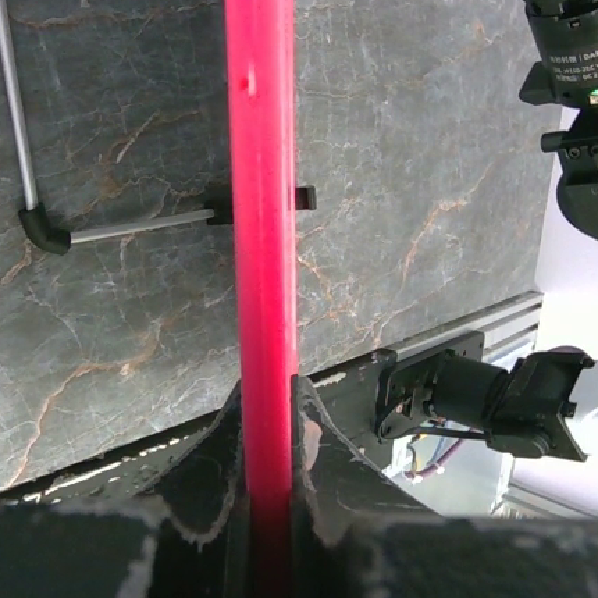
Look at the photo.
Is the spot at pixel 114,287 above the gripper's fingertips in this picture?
yes

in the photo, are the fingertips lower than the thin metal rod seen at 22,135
yes

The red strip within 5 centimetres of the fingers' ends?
no

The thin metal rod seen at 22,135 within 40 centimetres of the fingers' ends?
yes

